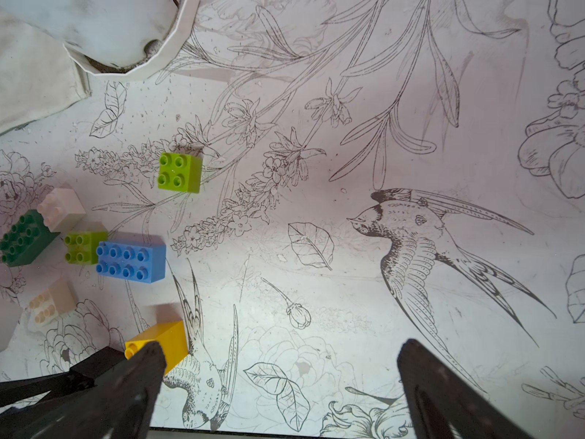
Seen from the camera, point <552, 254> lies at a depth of 181 millimeters.
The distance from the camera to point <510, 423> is 63 millimeters.
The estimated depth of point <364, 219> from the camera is 205 millimeters.
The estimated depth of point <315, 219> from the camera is 213 millimeters.
